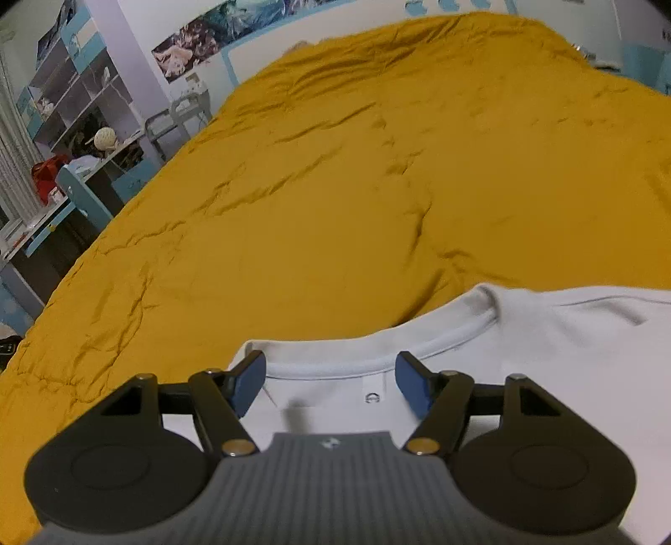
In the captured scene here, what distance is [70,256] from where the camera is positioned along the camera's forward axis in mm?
2043

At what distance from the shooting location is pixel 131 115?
1.565 metres

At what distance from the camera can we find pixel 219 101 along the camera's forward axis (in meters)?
1.680

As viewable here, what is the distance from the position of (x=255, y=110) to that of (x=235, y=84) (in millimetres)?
771

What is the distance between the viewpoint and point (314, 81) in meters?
1.087

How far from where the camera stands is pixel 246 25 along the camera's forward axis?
133.4 centimetres

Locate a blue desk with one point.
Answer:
(71, 168)

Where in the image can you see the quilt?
(336,189)

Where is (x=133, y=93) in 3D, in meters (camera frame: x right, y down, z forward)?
(-1.358, -1.237, 1.459)

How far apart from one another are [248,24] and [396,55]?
1024mm

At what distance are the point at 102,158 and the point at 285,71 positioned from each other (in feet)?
4.555

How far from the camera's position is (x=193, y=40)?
1.403 metres

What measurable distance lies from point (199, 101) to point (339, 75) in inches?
40.45

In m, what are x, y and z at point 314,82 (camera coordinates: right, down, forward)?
(-0.101, -0.802, 1.086)

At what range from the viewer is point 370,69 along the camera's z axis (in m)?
1.027

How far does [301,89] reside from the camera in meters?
1.096
